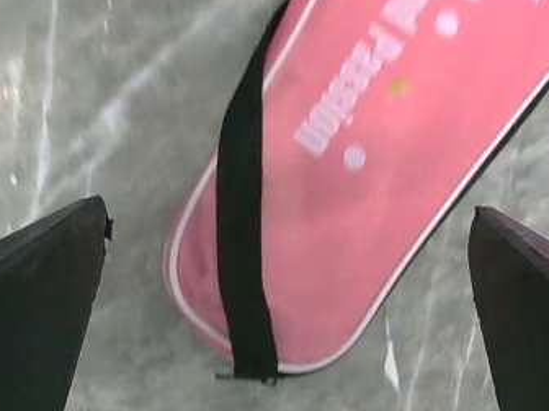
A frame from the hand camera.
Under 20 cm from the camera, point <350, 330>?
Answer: no
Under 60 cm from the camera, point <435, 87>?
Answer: yes
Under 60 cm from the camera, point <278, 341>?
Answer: yes
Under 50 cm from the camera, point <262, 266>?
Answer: yes
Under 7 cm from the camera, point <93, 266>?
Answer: no
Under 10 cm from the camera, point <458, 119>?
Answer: no
